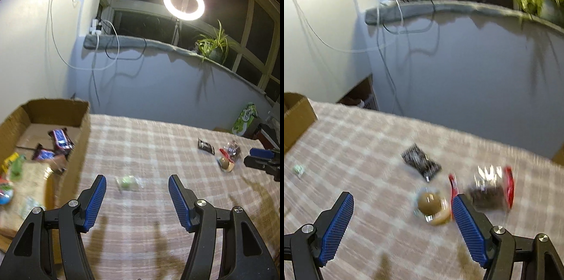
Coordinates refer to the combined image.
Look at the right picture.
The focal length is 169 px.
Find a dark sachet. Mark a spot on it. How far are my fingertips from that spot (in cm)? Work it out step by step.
Where the fingertips would meet: pixel (403, 198), depth ~ 12.9 cm
Dark sachet: pixel (421, 162), depth ~ 22.3 cm
Forward = object depth - fingertip depth = 22.3 - 12.9 = 9.4 cm
Right of the fingertips ~ 2.6 cm
Down from the fingertips ~ -2.2 cm
Total distance = sqrt(forward**2 + right**2 + down**2) = sqrt(9.4**2 + 2.6**2 + (-2.2)**2) = 10.0 cm
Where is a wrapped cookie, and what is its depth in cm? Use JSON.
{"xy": [432, 205], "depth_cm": 18.0}
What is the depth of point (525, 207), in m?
0.164
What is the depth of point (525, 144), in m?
0.614
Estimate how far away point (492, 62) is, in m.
0.461
